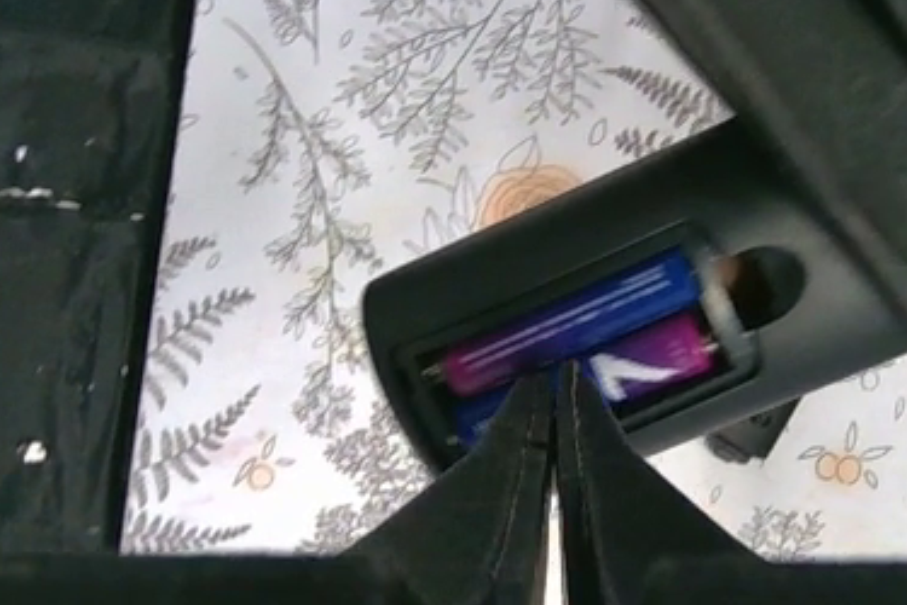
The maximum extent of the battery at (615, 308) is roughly 4 centimetres.
